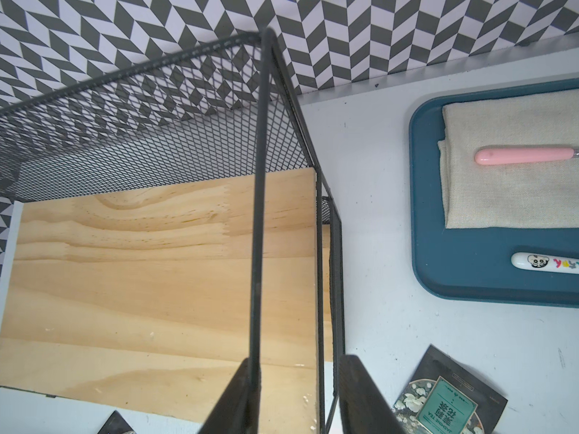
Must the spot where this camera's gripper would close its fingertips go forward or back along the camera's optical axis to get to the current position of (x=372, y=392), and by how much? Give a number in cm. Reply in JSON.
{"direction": "back", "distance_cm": 2.3}

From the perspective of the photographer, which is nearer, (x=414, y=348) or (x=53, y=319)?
(x=53, y=319)

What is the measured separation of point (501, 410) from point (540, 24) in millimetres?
406

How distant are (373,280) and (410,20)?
0.943ft

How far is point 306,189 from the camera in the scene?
16.1 cm

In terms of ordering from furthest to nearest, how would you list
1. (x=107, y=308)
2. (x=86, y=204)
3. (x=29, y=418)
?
(x=29, y=418)
(x=86, y=204)
(x=107, y=308)

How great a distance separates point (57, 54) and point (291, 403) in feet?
1.46

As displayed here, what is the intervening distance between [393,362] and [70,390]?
0.31 m

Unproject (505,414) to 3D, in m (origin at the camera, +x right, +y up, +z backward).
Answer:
(0.217, -0.187, -0.255)

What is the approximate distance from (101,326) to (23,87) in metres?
0.39

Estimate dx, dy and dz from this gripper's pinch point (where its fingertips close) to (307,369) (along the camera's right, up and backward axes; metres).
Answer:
(0.010, -0.027, -0.043)

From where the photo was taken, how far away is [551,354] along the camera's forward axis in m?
0.26

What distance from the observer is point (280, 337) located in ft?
0.47

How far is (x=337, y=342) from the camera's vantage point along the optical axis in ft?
0.89

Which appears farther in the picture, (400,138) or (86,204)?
(400,138)

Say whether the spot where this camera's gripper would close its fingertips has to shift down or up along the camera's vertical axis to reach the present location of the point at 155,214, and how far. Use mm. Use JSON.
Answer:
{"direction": "up", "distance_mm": 55}

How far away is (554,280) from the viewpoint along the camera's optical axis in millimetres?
269

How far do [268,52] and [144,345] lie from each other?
0.19 m

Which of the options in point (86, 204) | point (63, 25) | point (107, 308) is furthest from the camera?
point (63, 25)

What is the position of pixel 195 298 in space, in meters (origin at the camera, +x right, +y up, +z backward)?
(-0.067, -0.055, -0.170)

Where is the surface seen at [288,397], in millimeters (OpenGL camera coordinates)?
(-1, -95, -135)

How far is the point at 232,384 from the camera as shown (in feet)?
0.23

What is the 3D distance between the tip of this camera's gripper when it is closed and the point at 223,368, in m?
0.08

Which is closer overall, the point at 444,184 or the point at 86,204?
the point at 86,204

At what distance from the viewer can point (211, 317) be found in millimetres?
163

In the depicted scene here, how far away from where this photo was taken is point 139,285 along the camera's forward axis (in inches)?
7.19

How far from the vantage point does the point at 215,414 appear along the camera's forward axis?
0.06 meters
